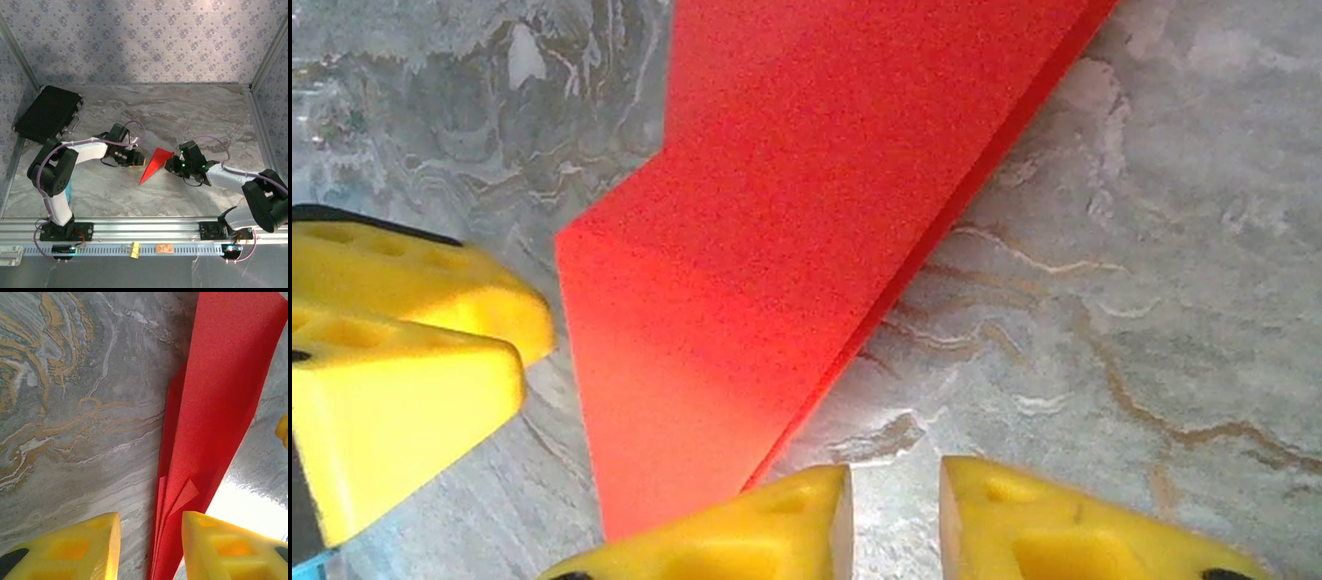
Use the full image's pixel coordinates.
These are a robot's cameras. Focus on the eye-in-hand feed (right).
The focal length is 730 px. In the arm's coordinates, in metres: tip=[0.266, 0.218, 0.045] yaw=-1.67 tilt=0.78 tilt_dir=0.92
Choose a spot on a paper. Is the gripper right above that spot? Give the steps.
Paper: pixel (832, 145)
Where the gripper would land: (1014, 432)
Offset right in the picture ≈ -0.018 m
Offset up in the picture ≈ 0.046 m
Picture right, in the arm's axes = (cos(yaw), sin(yaw)) = (cos(-1.67), sin(-1.67)) = (-0.099, -0.995)
Picture up, in the arm's axes = (-sin(yaw), cos(yaw)) = (0.995, -0.099)
Move = offset right × picture right + offset up × picture up = -0.018 × (-0.099, -0.995) + 0.046 × (0.995, -0.099) = (0.048, 0.013) m
New position = tip + move = (0.266, 0.218) + (0.048, 0.013) = (0.314, 0.231) m
Distance to move = √(0.048² + 0.013²) = 0.050 m
Lined up (within 0.02 m)? 0.050 ≥ 0.02, so no
